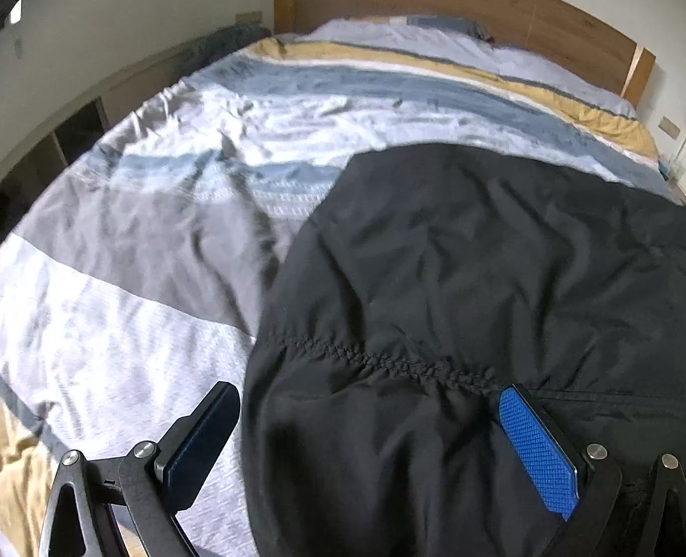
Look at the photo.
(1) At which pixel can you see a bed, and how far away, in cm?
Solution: x=139, y=254, 29.7 centimetres
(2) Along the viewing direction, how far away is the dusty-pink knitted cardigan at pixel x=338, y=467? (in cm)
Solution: I don't see any dusty-pink knitted cardigan in this image.
